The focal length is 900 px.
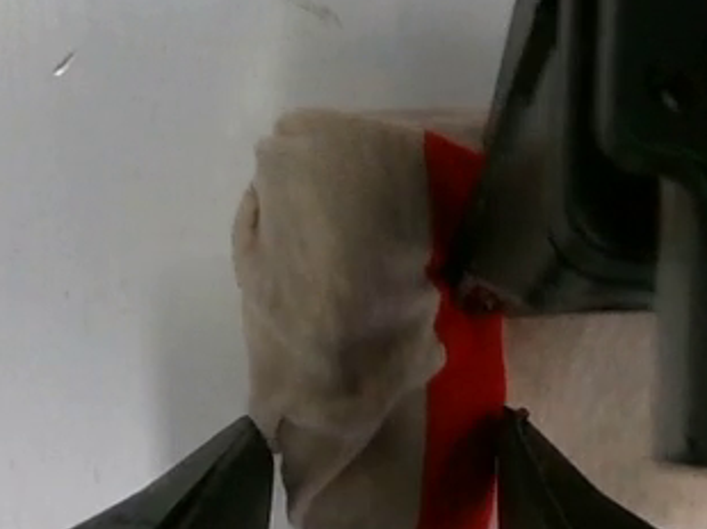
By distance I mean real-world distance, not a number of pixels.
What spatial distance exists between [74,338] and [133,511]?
63 millimetres

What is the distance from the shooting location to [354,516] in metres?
0.137

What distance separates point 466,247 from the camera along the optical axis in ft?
0.419

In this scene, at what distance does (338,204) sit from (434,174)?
15 mm

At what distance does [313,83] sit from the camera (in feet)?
0.498

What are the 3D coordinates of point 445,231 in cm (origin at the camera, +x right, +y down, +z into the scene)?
(1.3, -0.5, 12.9)

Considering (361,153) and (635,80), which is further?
(361,153)

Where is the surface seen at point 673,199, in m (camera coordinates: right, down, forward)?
(0.022, -0.004, 0.060)

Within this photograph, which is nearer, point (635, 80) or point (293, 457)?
point (635, 80)

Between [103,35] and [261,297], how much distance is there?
50mm

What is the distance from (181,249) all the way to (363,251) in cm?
4.5

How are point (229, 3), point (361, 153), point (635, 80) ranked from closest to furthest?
point (635, 80)
point (361, 153)
point (229, 3)

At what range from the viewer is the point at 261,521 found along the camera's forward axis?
0.137 m

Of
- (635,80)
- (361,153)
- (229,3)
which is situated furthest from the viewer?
(229,3)

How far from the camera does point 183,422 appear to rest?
16.4 cm

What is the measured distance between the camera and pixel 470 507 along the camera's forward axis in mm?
143

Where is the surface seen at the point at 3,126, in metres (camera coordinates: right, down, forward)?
(-0.056, -0.022, 0.148)

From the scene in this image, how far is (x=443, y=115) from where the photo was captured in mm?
151

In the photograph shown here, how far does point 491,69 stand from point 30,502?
0.113 m

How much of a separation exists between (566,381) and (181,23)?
93 millimetres

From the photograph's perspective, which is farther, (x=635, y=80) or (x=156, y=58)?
(x=156, y=58)

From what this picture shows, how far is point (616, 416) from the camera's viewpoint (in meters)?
0.170

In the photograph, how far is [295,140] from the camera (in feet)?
0.414
